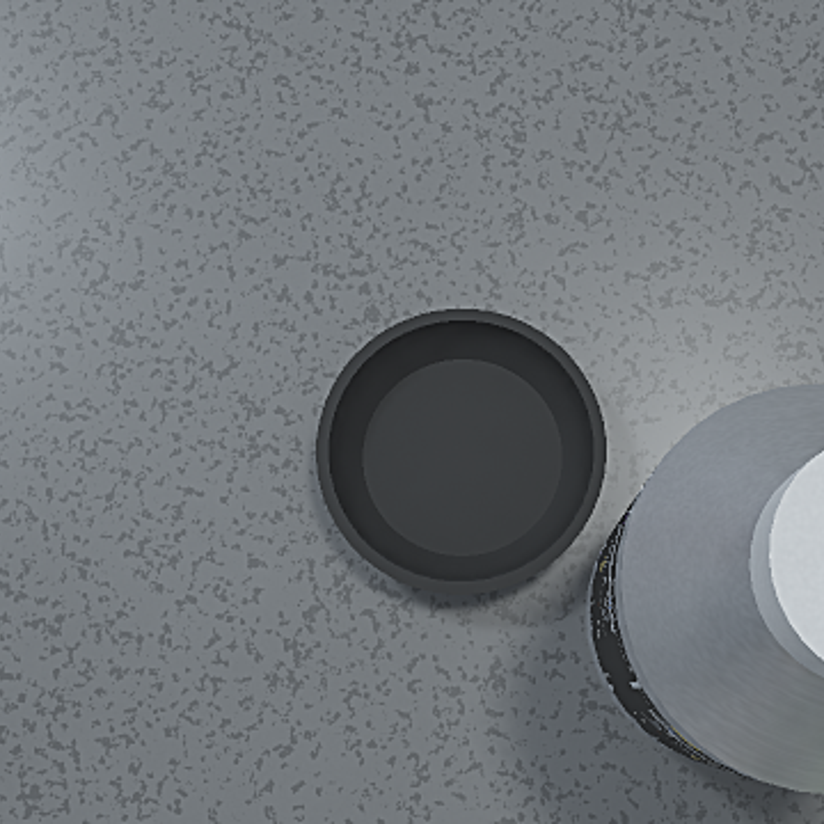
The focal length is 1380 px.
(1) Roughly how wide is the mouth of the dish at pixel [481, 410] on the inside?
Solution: about 53 mm
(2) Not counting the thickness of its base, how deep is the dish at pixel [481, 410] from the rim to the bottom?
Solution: about 9 mm
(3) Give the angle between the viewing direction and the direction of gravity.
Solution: about 12 deg
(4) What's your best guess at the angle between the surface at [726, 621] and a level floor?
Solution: about 56 deg
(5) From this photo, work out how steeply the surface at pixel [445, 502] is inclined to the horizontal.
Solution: about 0 deg
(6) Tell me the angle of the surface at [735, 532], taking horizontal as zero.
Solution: about 56 deg
